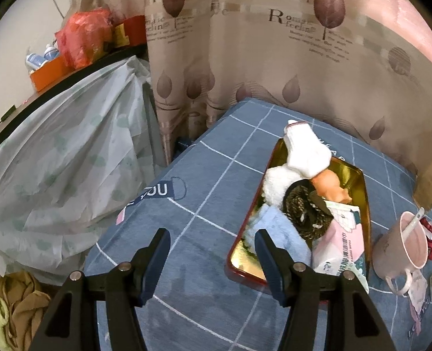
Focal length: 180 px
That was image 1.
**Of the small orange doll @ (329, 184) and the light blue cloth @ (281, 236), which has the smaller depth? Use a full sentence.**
Between the light blue cloth @ (281, 236) and the small orange doll @ (329, 184), the nearer to the camera turns out to be the light blue cloth.

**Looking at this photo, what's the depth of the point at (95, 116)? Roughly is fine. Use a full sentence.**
Along the camera's viewing axis, the point at (95, 116) is 46 cm out.

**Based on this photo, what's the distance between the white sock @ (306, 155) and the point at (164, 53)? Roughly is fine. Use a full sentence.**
The actual distance between the white sock @ (306, 155) and the point at (164, 53) is close to 45 cm.

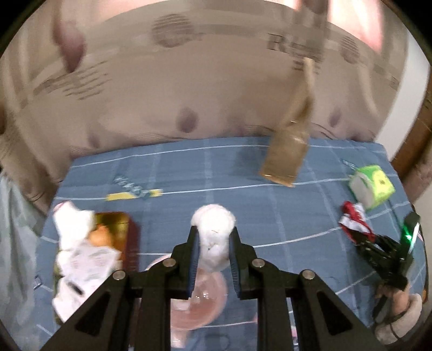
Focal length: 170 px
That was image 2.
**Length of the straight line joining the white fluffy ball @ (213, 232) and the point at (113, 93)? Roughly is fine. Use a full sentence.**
Taking depth into account, the white fluffy ball @ (213, 232) and the point at (113, 93) are 38 cm apart.

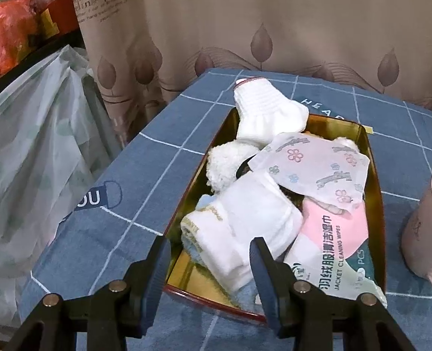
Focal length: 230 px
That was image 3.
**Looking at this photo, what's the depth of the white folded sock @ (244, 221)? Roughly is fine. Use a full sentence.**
Seen from the camera, the white folded sock @ (244, 221) lies at a depth of 16 cm.

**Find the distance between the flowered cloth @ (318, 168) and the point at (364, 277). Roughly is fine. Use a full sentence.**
The 3D distance between the flowered cloth @ (318, 168) and the point at (364, 277) comes to 9 cm.

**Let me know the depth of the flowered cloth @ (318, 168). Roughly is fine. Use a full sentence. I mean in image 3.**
Relative to the camera, the flowered cloth @ (318, 168) sits at a depth of 18 cm.

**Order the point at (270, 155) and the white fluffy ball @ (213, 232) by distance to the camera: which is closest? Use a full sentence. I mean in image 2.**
Of the two, the point at (270, 155) and the white fluffy ball @ (213, 232), the one nearest the camera is the white fluffy ball @ (213, 232).

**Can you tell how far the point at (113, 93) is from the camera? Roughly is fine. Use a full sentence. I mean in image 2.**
The point at (113, 93) has a depth from the camera of 28 cm.

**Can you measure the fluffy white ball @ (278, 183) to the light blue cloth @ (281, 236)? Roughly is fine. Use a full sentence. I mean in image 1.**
The light blue cloth @ (281, 236) lies at a distance from the fluffy white ball @ (278, 183) of about 7 cm.

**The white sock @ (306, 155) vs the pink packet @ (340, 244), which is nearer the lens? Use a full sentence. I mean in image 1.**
Between the white sock @ (306, 155) and the pink packet @ (340, 244), the one that comes first in depth is the pink packet.

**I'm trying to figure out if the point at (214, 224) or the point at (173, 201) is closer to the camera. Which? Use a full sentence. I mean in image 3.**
Out of the point at (214, 224) and the point at (173, 201), closest to the camera is the point at (214, 224).

